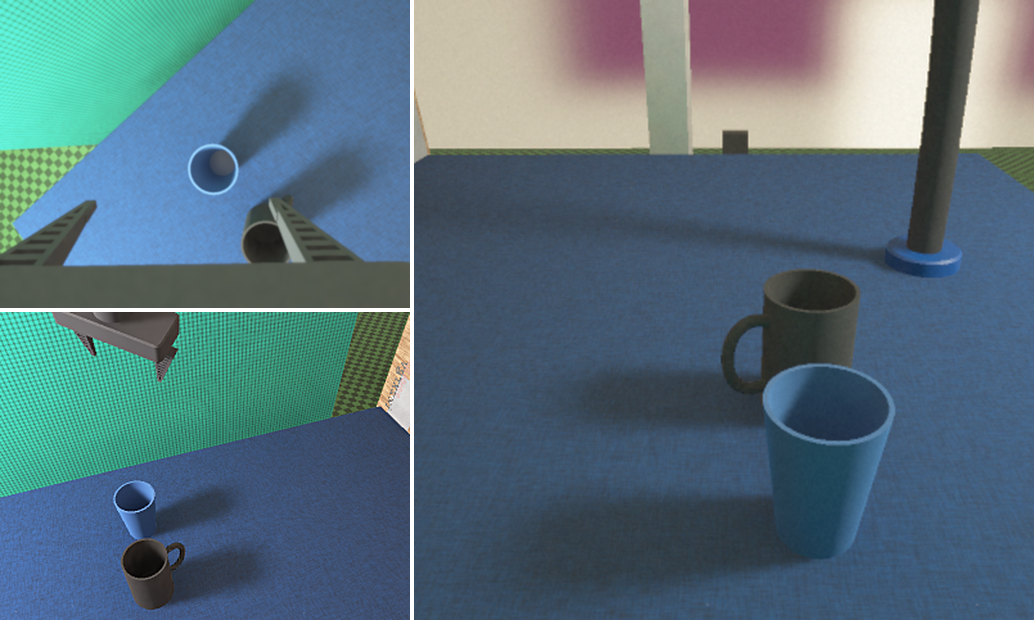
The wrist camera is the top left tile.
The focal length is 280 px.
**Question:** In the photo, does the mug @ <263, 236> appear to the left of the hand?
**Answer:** nope

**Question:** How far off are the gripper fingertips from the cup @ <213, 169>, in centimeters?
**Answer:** 36.1 cm

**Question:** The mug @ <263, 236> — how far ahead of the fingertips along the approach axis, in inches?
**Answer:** 11.1 in

